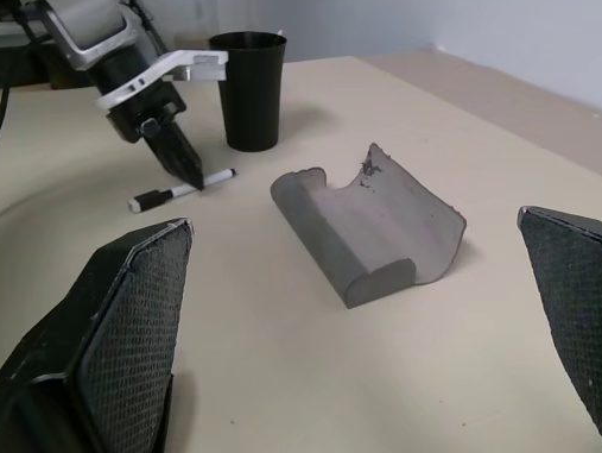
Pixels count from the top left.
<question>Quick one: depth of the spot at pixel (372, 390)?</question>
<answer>I'd estimate 26.2 centimeters.</answer>
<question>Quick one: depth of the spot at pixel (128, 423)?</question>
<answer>I'd estimate 6.8 centimeters.</answer>
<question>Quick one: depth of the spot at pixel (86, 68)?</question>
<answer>I'd estimate 37.1 centimeters.</answer>
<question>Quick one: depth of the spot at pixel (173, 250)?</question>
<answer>I'd estimate 9.1 centimeters.</answer>
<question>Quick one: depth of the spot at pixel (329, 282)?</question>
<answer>I'd estimate 33.9 centimeters.</answer>
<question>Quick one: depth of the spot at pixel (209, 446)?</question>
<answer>I'd estimate 23.8 centimeters.</answer>
